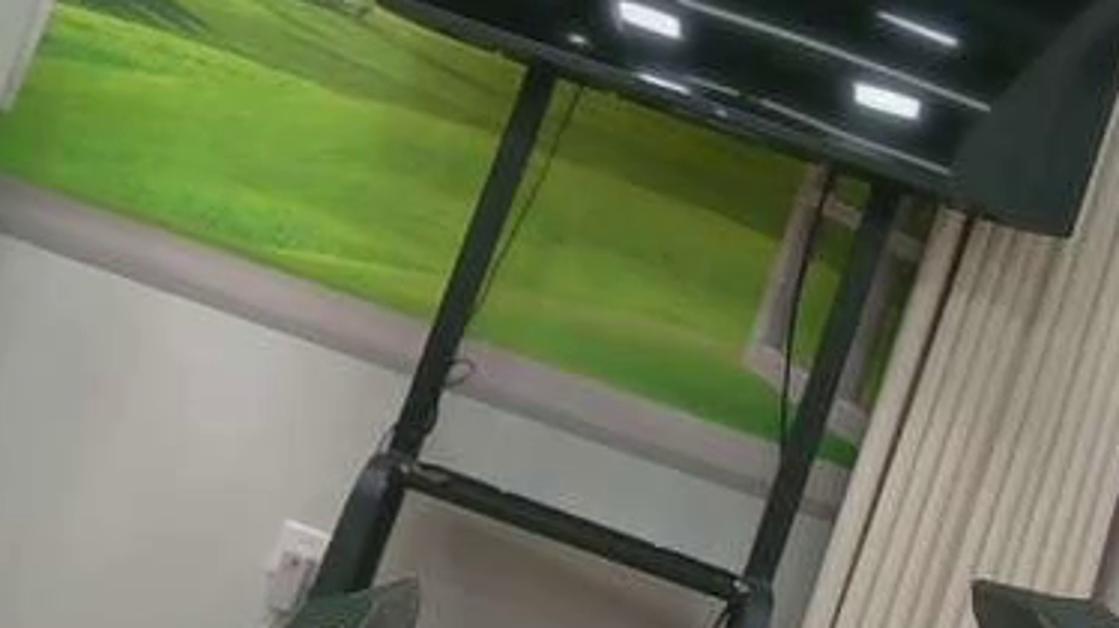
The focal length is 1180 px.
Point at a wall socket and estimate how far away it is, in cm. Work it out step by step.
Position in the image: (279, 581)
Edge pixels: (274, 617), (308, 528)
Size in the image = sqrt((308 - 274)^2 + (617 - 528)^2) = 95 px
Real size: about 13.6 cm
Depth = focal length * real size / size in the image = 1180 * 13.6 / 95 = 168.9 cm
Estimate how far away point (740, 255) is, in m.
1.783
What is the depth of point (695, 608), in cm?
174.0
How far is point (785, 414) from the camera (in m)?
1.684
